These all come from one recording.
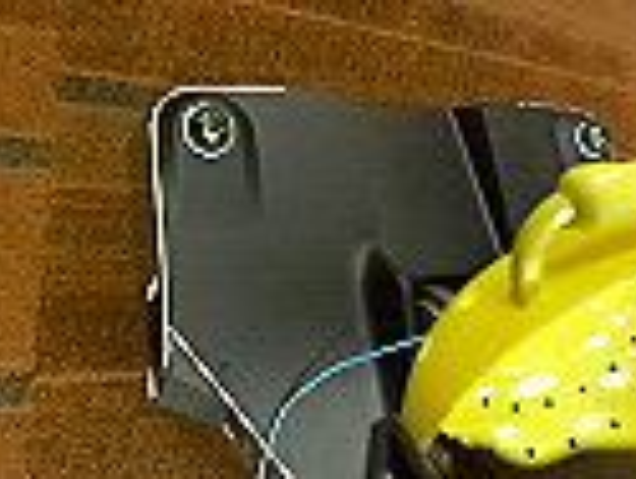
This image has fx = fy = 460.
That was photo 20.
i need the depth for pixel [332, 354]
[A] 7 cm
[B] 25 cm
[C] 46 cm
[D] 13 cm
C
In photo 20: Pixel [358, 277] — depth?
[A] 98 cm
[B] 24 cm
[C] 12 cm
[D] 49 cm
D
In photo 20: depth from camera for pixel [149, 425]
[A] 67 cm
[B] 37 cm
A
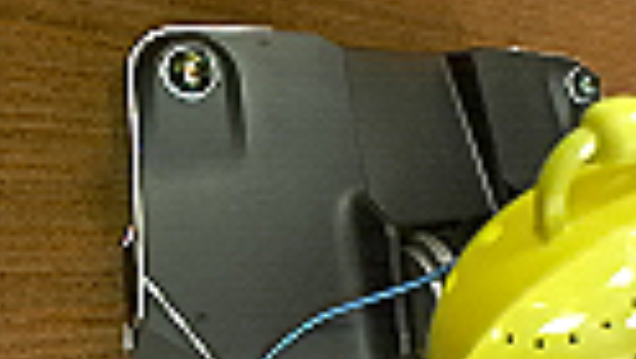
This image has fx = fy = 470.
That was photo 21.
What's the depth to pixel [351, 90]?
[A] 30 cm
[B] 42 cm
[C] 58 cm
C
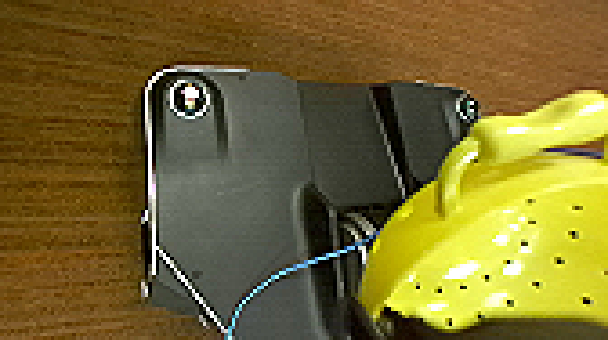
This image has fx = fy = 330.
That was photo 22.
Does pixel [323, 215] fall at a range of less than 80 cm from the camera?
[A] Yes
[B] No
A
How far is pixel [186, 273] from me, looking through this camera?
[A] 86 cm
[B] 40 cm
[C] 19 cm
B
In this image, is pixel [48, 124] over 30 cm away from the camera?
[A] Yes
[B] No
A
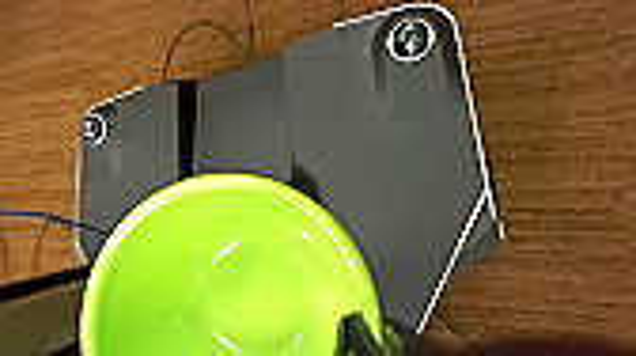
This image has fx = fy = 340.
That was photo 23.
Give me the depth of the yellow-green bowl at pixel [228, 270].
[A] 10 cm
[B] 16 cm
B
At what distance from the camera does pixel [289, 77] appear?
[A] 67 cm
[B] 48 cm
B
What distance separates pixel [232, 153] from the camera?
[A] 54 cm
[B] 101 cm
A
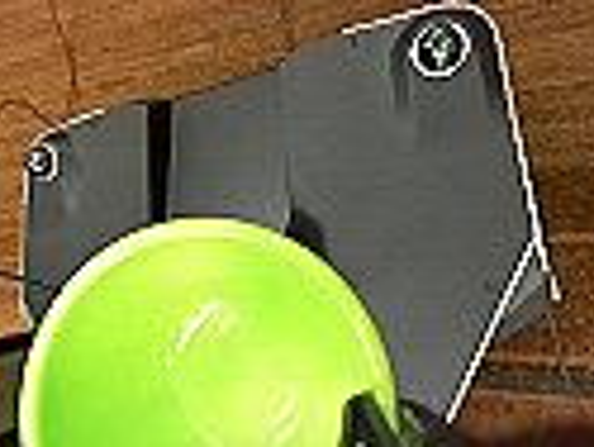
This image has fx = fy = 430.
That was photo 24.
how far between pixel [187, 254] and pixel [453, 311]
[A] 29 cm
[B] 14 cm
A
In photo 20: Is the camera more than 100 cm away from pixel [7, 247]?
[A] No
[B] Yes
A
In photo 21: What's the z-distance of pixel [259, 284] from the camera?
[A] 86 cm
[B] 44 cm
B
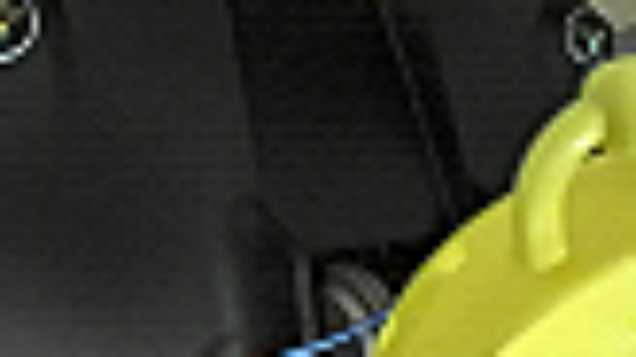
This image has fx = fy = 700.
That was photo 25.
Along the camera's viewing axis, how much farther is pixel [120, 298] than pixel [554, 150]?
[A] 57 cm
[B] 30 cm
B
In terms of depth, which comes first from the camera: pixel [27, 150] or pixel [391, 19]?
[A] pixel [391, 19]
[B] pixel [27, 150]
B
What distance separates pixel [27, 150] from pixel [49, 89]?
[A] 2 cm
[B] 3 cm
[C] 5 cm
C
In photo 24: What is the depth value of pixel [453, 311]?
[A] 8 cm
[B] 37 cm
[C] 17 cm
B
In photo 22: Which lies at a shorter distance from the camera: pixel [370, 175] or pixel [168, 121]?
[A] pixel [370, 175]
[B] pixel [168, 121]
B
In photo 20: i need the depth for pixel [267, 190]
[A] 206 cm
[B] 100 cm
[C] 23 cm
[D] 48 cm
D
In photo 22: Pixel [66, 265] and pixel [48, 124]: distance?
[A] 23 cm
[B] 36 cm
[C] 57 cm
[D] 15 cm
A
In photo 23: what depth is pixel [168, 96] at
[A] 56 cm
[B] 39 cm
A
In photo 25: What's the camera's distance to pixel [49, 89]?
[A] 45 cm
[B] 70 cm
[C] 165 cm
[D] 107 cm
A
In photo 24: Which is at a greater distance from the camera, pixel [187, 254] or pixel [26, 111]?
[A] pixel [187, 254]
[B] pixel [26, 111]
B
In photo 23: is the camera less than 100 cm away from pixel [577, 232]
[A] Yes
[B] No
A
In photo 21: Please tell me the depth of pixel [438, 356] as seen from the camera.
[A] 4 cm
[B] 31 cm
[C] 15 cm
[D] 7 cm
C
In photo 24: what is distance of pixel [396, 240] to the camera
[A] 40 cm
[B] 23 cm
A
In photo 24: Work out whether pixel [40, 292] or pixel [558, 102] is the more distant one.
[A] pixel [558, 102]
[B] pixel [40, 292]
B
